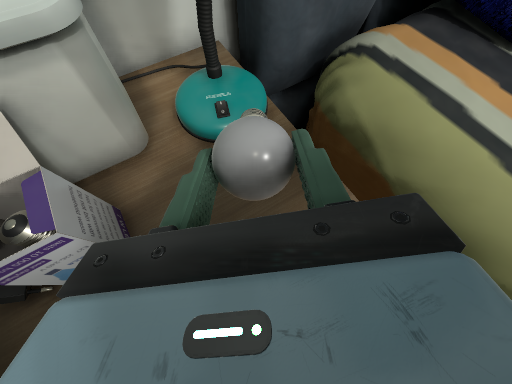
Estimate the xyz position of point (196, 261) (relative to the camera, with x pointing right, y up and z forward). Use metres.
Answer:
(-0.017, -0.020, 0.061)

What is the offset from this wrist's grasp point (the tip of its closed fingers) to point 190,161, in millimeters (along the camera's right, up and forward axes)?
(-87, 13, 136)

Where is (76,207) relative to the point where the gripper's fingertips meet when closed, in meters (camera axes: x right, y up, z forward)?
(-0.149, -0.042, 0.027)

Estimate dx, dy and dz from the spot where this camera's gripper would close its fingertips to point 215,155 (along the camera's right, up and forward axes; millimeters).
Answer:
(-23, -7, -24)

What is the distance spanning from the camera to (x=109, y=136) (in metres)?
0.237

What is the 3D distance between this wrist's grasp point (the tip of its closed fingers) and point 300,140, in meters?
0.037

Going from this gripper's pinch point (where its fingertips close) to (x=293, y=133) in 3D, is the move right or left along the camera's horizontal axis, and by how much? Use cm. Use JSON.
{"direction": "right", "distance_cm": 2.6}

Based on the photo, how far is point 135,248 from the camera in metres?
0.070

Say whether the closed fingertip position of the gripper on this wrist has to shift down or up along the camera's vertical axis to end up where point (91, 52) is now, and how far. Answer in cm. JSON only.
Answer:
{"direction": "up", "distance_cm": 8.6}

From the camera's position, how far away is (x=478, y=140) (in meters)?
0.262

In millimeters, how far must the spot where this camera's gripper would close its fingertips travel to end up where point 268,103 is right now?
210

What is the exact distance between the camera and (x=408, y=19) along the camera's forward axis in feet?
1.253

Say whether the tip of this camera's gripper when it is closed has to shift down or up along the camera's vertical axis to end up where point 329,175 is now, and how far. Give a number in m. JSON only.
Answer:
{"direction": "down", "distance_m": 0.021}

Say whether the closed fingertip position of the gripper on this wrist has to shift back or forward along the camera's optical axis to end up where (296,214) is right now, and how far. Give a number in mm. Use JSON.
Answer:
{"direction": "back", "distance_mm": 84}

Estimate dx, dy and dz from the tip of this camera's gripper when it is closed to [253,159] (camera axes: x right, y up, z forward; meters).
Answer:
(0.000, -0.011, -0.036)

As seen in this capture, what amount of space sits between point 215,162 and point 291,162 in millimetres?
46

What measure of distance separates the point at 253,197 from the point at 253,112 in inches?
3.21

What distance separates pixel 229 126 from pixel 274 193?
0.049m

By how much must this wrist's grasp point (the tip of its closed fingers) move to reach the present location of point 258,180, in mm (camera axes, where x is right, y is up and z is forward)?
(3, -22, -32)

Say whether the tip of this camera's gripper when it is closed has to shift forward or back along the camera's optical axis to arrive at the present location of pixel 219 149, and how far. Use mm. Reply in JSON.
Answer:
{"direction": "back", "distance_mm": 28}
